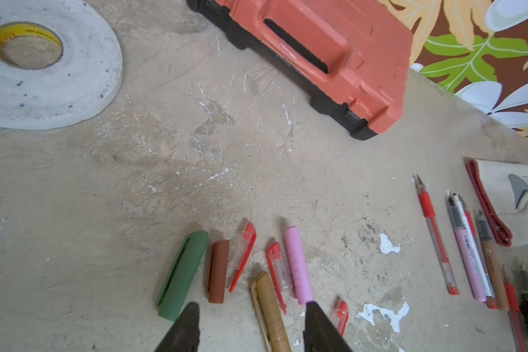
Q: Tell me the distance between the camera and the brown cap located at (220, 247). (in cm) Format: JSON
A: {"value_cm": 17.5}
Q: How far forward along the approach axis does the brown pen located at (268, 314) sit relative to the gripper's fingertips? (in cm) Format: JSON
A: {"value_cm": 5.2}
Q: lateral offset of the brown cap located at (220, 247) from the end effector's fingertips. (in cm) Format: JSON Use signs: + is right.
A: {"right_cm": -2.2}
